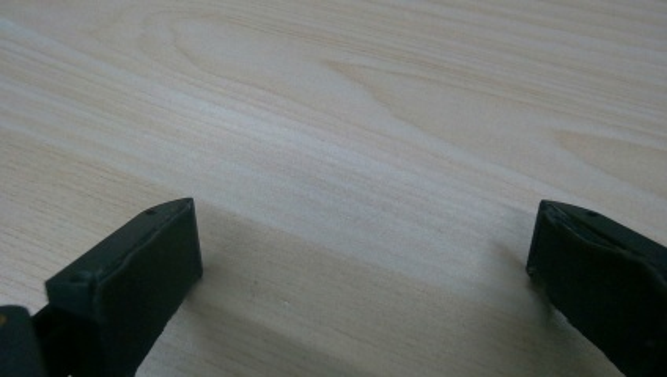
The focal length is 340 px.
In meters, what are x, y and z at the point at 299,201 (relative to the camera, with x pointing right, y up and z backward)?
(-0.011, -0.004, -0.109)

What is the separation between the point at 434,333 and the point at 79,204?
0.377 ft

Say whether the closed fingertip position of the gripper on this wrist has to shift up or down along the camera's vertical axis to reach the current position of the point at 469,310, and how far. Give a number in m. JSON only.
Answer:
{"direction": "down", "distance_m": 0.027}

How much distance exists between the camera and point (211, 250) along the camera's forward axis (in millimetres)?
102

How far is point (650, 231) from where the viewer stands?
0.344 feet

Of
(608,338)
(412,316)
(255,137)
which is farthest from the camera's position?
(255,137)

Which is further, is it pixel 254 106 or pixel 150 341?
pixel 254 106

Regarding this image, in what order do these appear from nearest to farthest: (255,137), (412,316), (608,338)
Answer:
(608,338) → (412,316) → (255,137)

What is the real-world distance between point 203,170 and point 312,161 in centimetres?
3.6

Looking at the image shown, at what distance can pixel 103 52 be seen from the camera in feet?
0.457

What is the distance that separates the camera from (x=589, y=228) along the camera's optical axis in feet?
0.230

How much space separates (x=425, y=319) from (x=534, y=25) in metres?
0.134

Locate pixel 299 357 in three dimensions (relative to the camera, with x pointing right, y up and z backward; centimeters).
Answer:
(-0.9, -4.4, -8.9)

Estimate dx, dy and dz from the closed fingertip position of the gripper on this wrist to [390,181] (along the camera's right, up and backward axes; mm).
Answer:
(10, 9, 0)

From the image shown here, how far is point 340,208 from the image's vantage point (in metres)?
0.108

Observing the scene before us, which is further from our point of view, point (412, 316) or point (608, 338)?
point (412, 316)

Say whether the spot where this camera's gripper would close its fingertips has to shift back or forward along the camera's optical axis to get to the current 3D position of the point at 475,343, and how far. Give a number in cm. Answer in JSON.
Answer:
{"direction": "back", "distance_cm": 2.2}

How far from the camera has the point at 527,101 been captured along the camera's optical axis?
5.03 inches

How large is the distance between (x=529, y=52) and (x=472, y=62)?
0.082 feet

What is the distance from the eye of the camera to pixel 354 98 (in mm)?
128

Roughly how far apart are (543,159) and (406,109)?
1.96 inches

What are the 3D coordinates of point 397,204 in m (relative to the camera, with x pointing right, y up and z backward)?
(0.020, -0.005, -0.109)

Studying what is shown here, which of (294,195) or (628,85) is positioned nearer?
(294,195)

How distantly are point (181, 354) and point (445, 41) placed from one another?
146 mm

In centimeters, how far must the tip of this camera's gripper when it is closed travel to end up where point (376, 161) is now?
1.7

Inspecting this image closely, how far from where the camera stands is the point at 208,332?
9.2 cm

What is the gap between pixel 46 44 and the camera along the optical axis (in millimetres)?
141
